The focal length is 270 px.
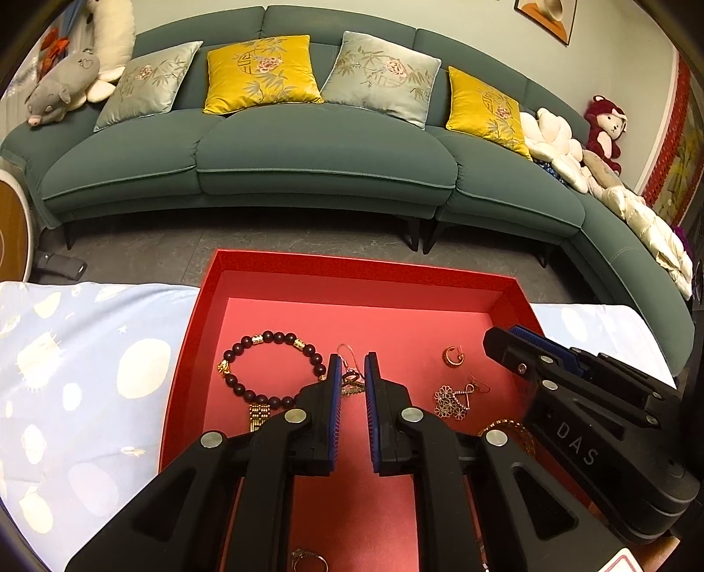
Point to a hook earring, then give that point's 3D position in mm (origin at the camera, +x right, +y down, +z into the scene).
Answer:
(349, 375), at (-3, 54, 179)

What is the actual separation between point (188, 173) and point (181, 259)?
0.300 m

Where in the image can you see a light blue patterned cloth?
(88,374)

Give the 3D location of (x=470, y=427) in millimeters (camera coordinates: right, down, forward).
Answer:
(83, 93, 165)

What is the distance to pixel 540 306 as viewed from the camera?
0.270m

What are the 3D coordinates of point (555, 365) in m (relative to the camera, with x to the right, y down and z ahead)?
(0.089, 0.031, 0.094)

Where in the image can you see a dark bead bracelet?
(268, 338)

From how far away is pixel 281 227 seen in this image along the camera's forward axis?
0.914m

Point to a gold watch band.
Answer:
(258,416)

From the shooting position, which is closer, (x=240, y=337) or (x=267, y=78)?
(x=240, y=337)

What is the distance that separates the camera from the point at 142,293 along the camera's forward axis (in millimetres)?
182

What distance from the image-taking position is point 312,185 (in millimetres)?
628

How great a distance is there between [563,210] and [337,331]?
104.8 cm

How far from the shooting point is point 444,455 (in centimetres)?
5.9

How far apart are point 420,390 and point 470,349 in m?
0.063

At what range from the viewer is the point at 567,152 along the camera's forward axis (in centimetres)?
101.6

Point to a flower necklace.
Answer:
[450, 401]

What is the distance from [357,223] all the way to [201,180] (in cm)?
58.7

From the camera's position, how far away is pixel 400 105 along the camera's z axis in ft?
2.678

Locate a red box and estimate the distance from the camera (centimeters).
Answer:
[211, 281], 15.7 centimeters

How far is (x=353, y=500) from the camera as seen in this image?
12.5 cm

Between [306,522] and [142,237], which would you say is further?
[142,237]
